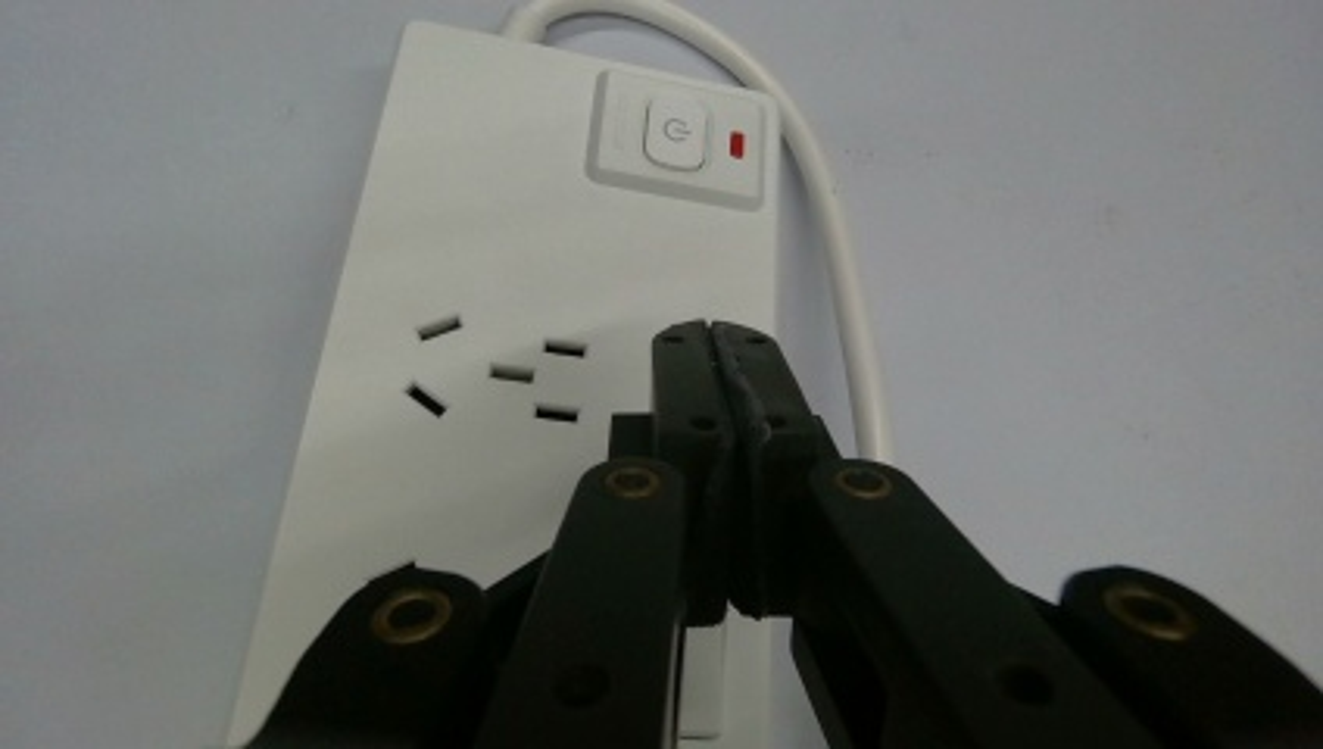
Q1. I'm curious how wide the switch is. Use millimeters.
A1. 13 mm

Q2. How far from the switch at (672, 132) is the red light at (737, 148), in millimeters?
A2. 15 mm

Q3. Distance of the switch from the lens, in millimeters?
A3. 145 mm

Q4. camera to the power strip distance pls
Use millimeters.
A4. 129 mm

